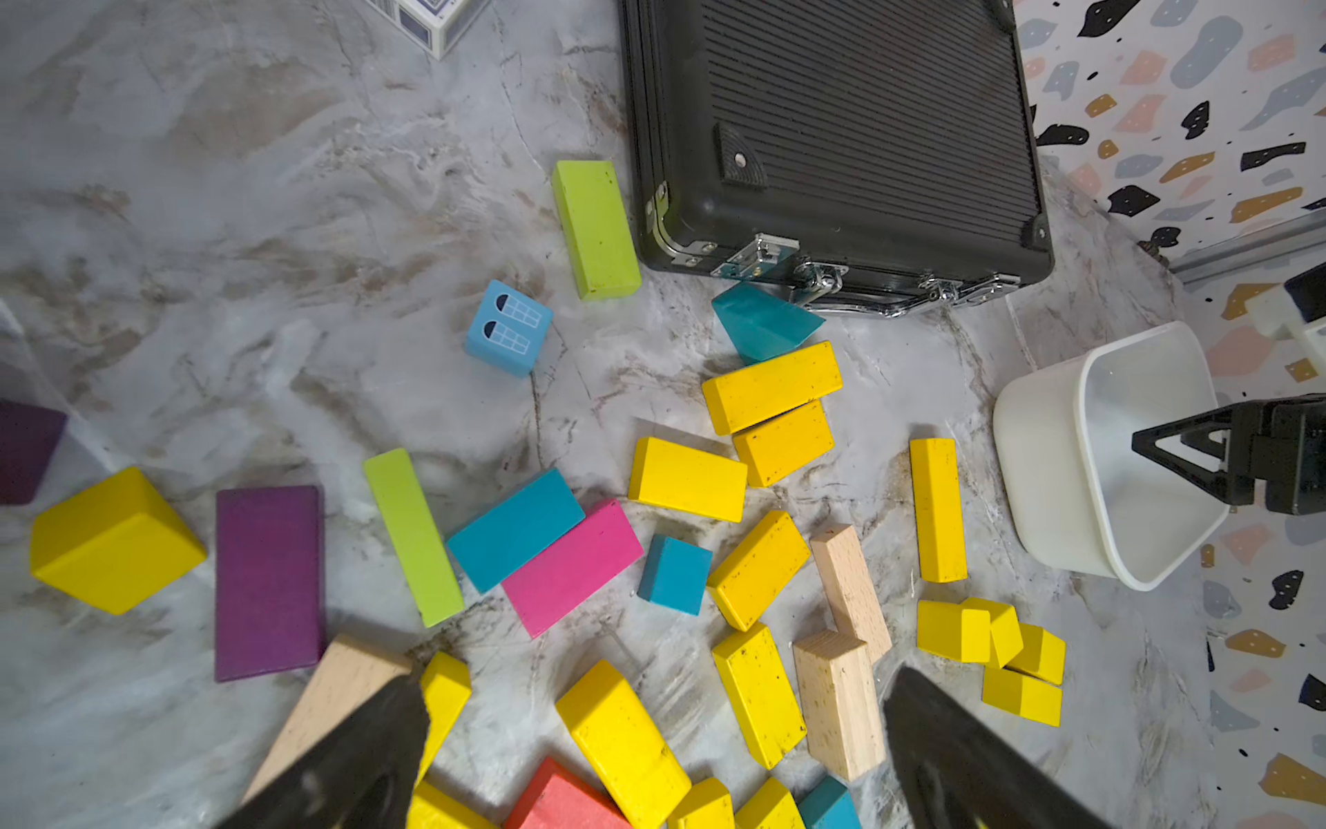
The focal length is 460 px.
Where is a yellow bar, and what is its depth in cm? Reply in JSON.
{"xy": [780, 384], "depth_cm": 26.5}
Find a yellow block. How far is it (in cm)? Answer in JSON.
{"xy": [615, 732], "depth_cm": 19.1}
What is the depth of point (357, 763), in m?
0.07
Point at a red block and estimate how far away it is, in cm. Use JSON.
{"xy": [559, 801], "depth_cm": 19.2}
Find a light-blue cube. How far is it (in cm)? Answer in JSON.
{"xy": [508, 329], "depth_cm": 19.8}
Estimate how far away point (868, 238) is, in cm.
24.1
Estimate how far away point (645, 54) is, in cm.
22.6
